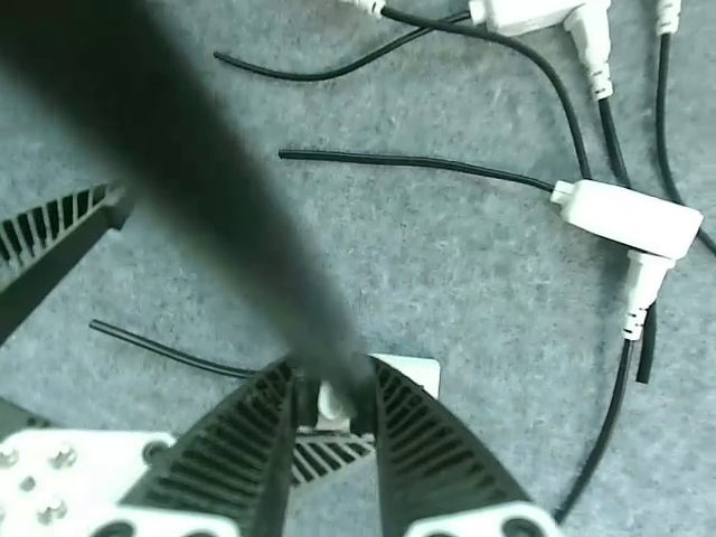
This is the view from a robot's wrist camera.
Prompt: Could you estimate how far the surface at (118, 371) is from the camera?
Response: 27.7 cm.

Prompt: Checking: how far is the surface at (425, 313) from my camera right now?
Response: 24.8 cm.

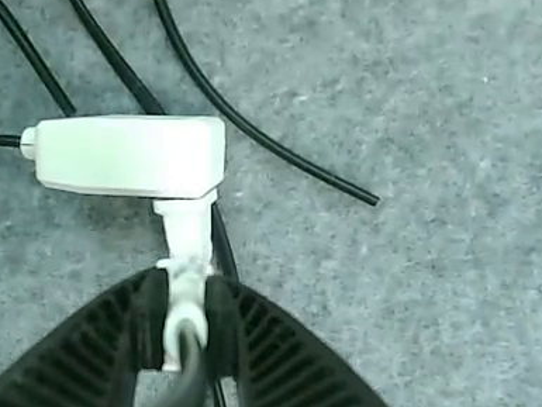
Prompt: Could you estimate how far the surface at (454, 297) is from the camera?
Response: 19.7 cm.

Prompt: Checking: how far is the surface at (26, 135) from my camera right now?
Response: 17.6 cm.

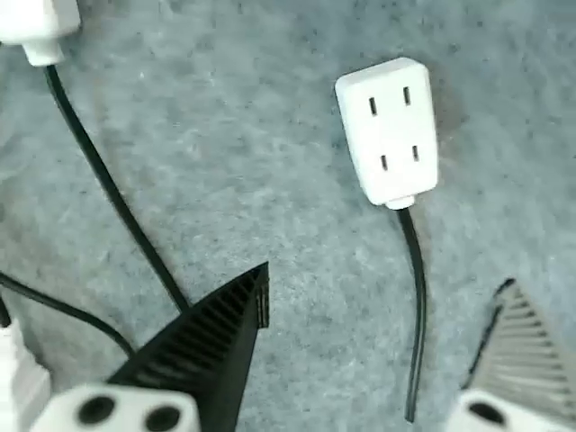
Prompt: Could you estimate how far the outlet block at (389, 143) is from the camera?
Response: 14.8 cm.

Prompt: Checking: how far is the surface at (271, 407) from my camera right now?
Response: 22.5 cm.

